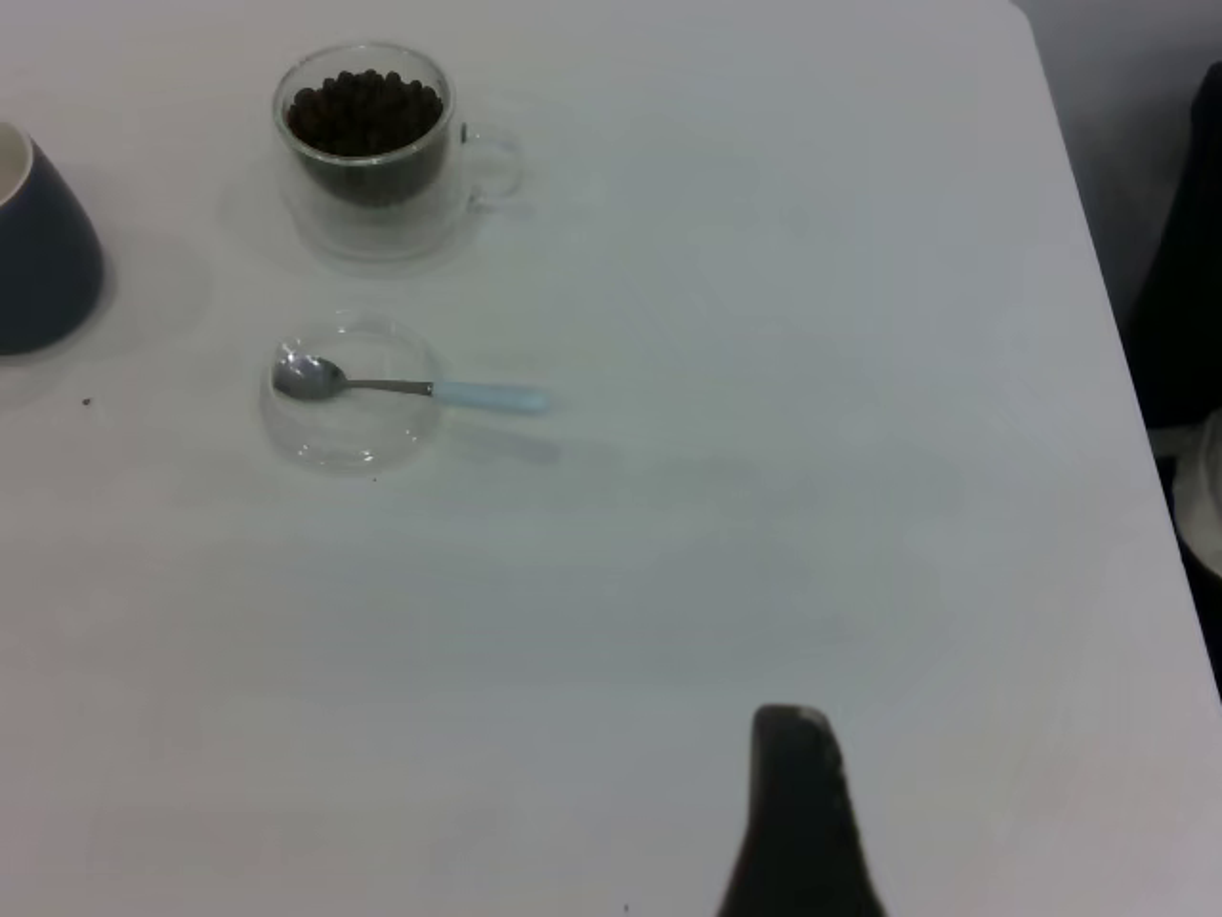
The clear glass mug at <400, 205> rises 8 cm from the table.
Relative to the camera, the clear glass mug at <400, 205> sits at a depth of 59 cm.
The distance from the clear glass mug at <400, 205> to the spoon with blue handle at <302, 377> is 11 cm.
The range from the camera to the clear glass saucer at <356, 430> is 56 cm.
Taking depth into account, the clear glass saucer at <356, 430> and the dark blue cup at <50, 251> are 16 cm apart.
